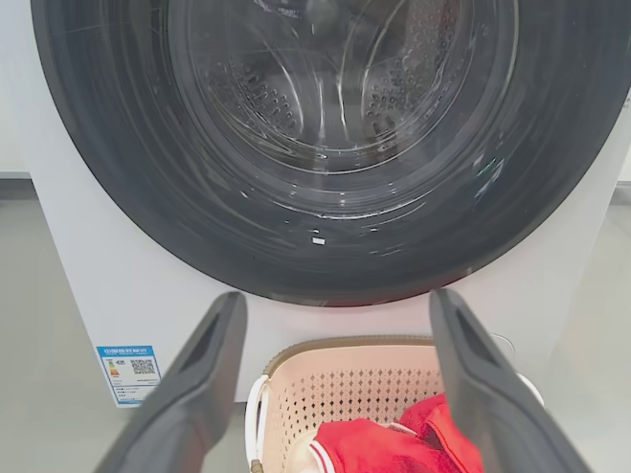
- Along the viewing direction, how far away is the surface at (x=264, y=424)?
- About 442 millimetres.
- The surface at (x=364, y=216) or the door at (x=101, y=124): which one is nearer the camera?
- the door at (x=101, y=124)
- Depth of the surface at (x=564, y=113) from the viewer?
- Roughly 371 millimetres from the viewpoint.
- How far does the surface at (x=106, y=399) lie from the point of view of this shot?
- 617 millimetres.
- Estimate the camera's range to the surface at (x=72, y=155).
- Approximately 408 millimetres.
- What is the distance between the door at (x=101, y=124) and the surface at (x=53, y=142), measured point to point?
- 70 millimetres
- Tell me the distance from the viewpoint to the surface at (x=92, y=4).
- Depth: 332 millimetres.
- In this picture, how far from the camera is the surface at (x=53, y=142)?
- It's 403 millimetres away.
